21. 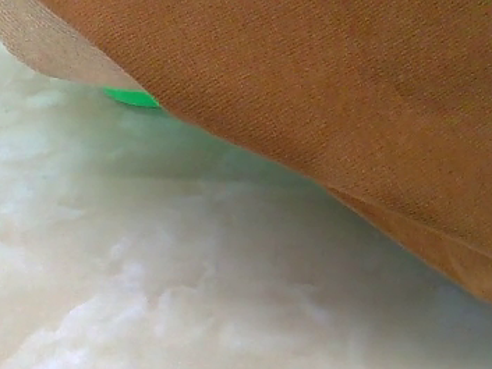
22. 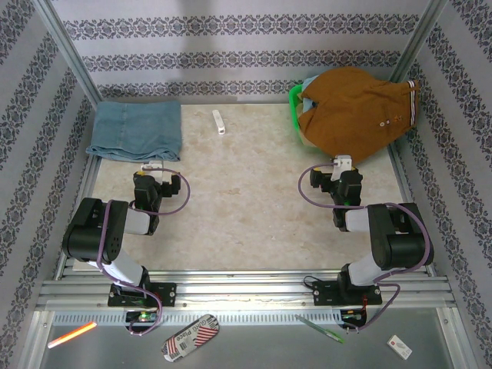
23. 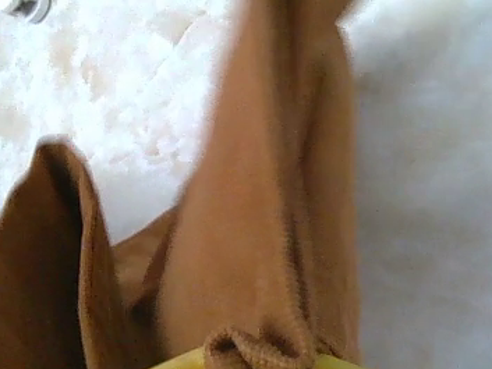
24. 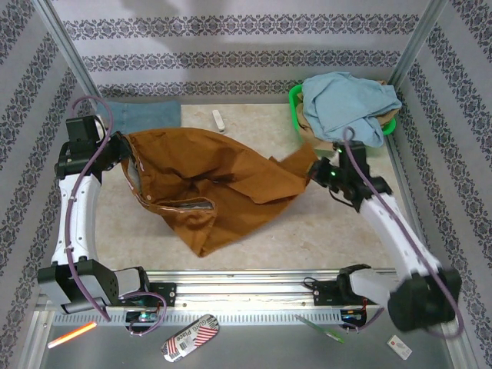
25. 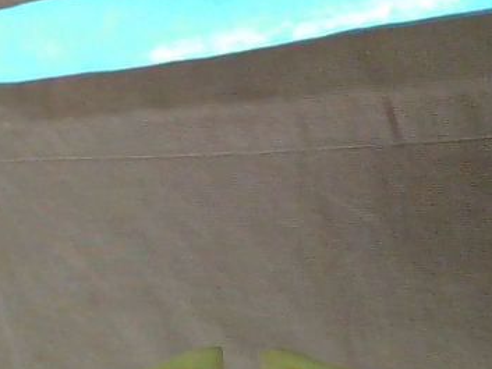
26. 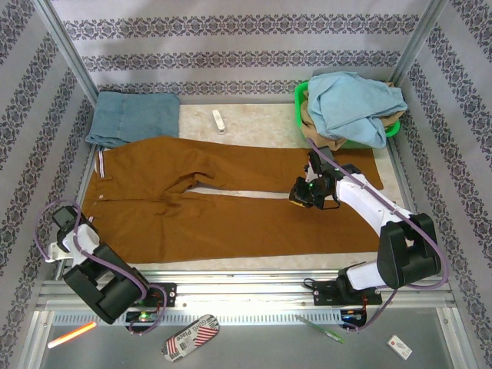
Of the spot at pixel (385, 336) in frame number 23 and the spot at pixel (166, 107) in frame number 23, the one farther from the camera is the spot at pixel (166, 107) in frame number 23.
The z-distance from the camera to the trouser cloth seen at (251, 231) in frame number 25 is 182 millimeters.
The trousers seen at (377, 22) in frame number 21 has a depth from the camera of 111 millimeters.
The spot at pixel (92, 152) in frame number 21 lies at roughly 239 millimeters from the camera.
